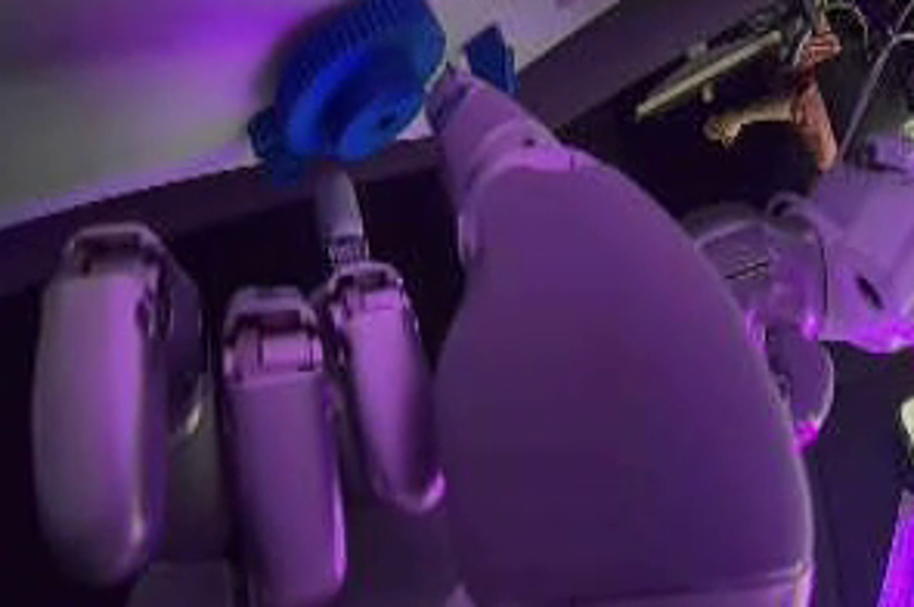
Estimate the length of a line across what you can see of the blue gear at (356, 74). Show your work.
Real span ≈ 7.9 cm
Endpoints: (265, 166), (427, 4)
Apparent span = √((427 - 265)² + (166 - 4)²) = 229 px
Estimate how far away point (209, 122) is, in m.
0.13
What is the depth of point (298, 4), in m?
0.10
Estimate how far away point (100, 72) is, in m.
0.08
